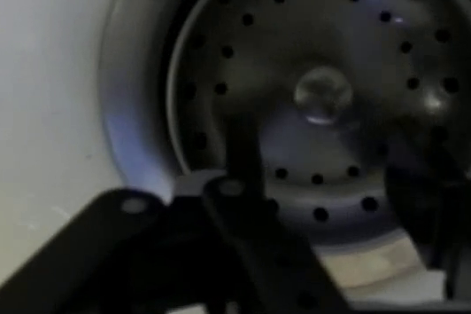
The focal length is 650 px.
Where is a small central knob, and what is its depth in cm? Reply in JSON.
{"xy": [324, 94], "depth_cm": 15.7}
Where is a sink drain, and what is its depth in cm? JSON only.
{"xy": [135, 55], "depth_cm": 15.4}
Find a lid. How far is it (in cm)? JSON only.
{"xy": [312, 29], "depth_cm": 15.2}
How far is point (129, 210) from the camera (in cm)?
11.7
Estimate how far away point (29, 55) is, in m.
0.153
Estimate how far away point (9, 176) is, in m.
0.163
